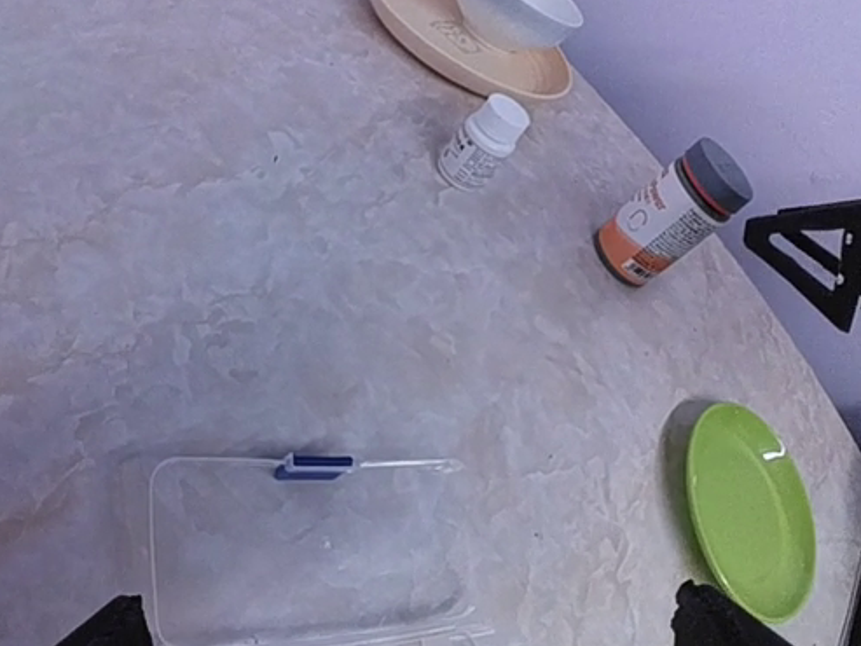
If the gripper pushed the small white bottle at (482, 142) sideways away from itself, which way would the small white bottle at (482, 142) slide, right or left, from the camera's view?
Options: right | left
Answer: right
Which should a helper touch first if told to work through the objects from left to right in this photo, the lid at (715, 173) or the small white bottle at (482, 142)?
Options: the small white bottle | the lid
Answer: the small white bottle
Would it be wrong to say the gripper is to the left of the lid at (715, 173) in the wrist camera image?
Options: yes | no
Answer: no
